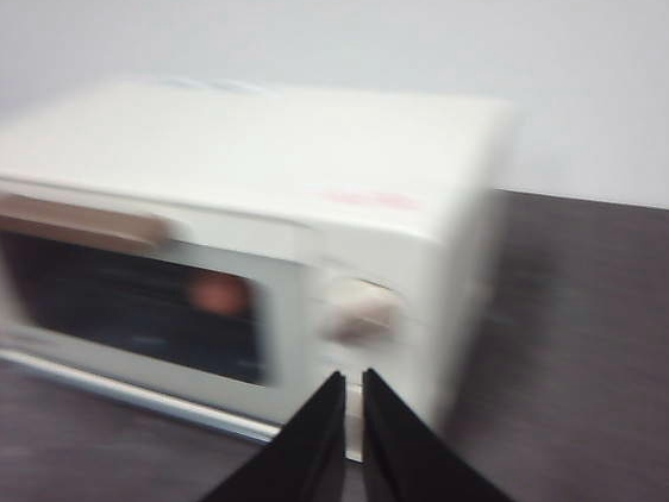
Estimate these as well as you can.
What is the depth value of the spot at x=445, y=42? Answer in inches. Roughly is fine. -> Approximately 26 in.
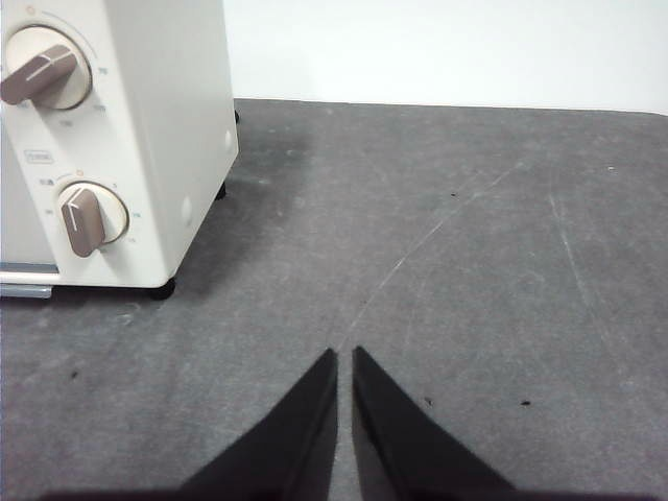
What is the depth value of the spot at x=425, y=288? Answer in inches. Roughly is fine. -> Approximately 13 in.
